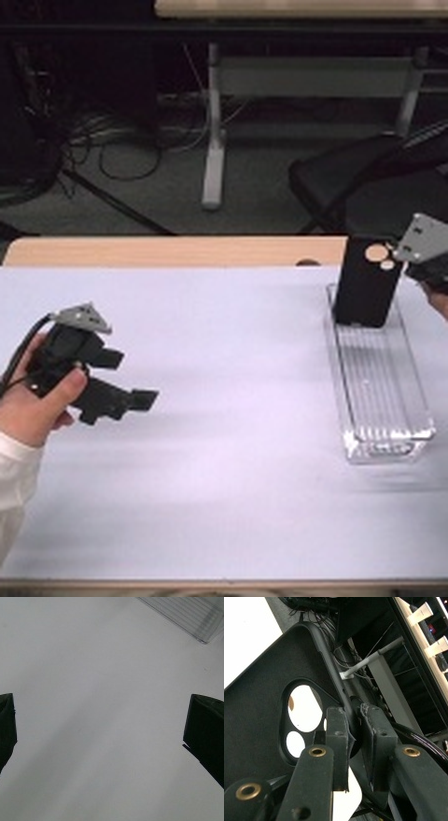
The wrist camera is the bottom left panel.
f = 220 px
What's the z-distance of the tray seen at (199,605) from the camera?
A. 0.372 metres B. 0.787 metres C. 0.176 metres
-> A.
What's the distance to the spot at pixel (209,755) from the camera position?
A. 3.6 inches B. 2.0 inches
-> A.
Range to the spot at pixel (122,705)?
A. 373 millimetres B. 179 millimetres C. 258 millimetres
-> C.
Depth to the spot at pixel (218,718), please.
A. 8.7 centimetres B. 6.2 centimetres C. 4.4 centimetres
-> A.
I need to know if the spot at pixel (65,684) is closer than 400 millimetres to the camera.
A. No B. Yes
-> B.
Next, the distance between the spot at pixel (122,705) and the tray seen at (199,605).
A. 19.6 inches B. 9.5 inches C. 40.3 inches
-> B.
